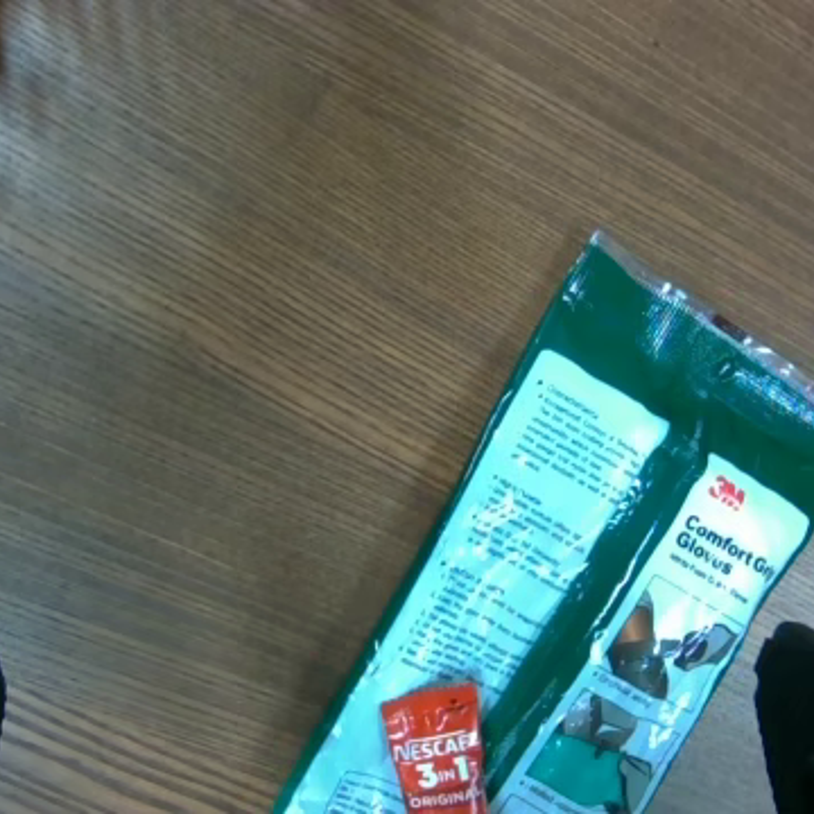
To point my fingers straight at the red packet, up or down in my image?
=> down
How far does the TCP still need to travel forward to reach the level of the red packet? Measure in cm. Leave out the unit.
=> 10.6
Determine the axial distance between the fingertips and the package at 631,518. Measure in cm. Leave out the unit.
=> 14.1
Find the left/right offset of the red packet relative to the tips of the gripper. Measure in cm.
=> right 1.7
